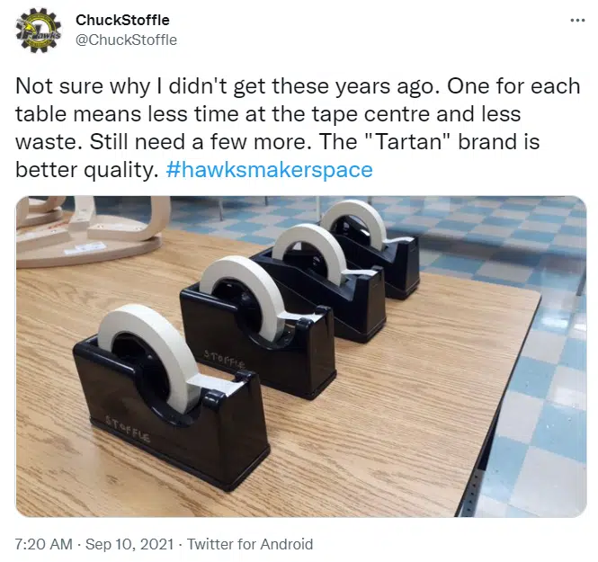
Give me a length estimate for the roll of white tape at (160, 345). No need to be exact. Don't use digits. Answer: Twelve centimetres.
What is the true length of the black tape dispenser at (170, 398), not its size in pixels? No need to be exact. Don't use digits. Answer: Twenty centimetres.
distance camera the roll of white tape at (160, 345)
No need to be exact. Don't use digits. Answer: Seventy-three centimetres.
